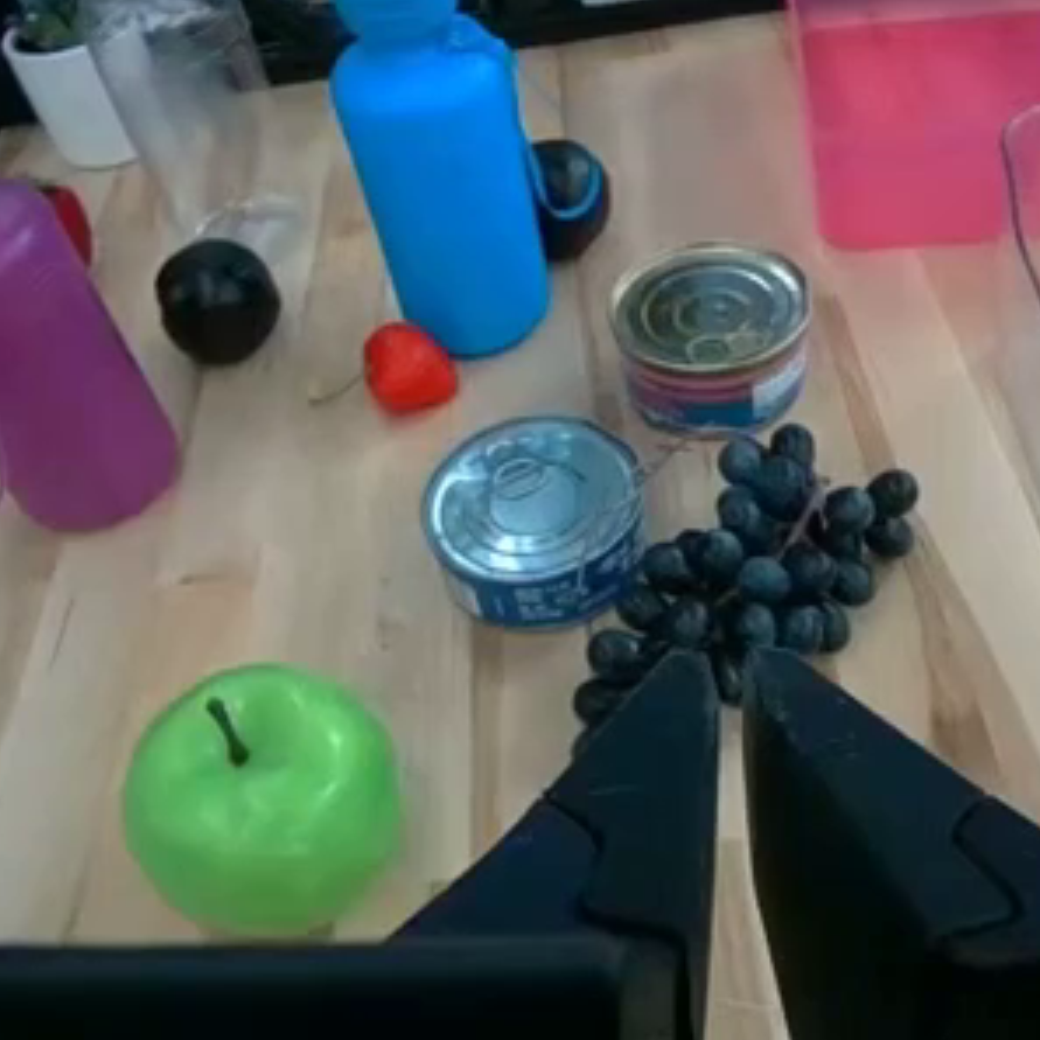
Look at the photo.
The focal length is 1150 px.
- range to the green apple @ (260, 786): 32.2 cm
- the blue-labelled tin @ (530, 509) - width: 8.0 cm
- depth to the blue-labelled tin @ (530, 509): 42.8 cm
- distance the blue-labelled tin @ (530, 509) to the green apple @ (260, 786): 14.8 cm
